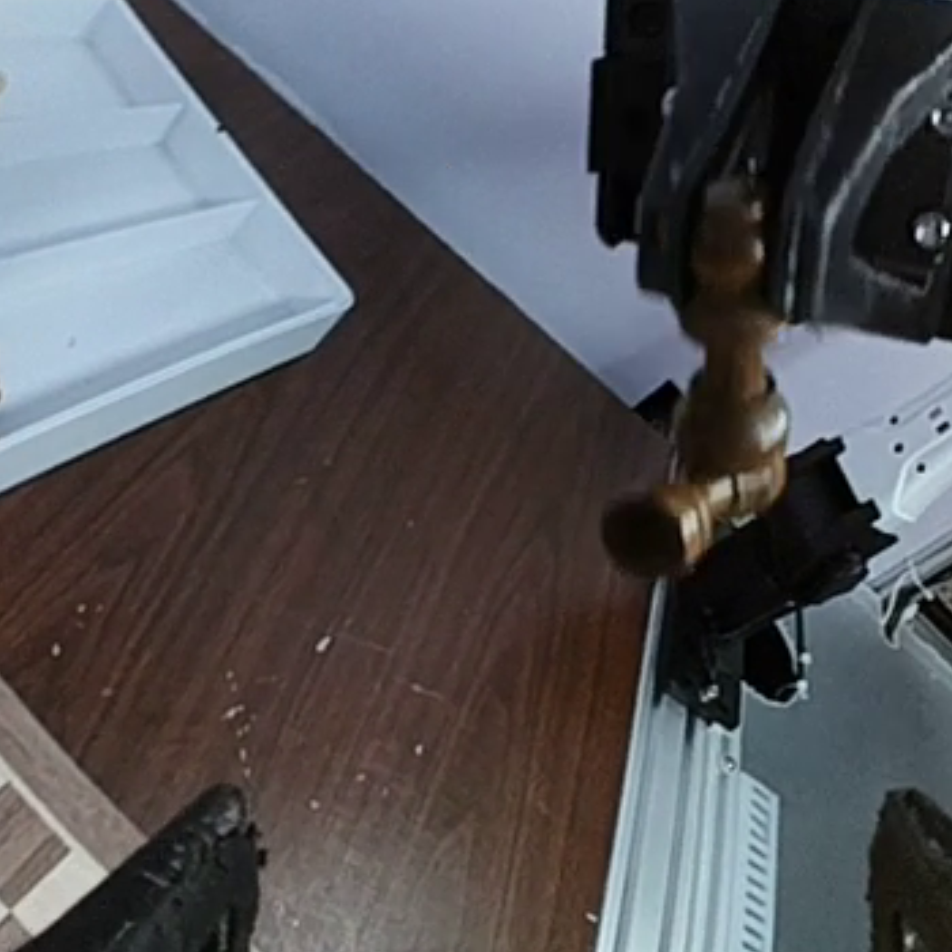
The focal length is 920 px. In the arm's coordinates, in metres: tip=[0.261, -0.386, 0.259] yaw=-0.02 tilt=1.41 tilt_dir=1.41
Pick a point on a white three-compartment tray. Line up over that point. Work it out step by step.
White three-compartment tray: pixel (137, 303)
Spot straight below the gripper: below the picture
Gap right in the picture ≈ -0.083 m
Gap up in the picture ≈ 0.316 m
Picture right, in the arm's axes = (cos(yaw), sin(yaw)) = (cos(-0.02), sin(-0.02)) = (1.000, -0.020)
Picture up, in the arm's axes = (-sin(yaw), cos(yaw)) = (0.020, 1.000)
Move = gap right · picture right + gap up · picture up = -0.083 · (1.000, -0.020) + 0.316 · (0.020, 1.000) = (-0.077, 0.318) m
New position = tip + move = (0.261, -0.386) + (-0.077, 0.318) = (0.184, -0.068) m
Distance to move = √((-0.077)² + 0.318²) = 0.327 m
Already lined up (within 0.02 m)? 0.327 ≥ 0.02, so no
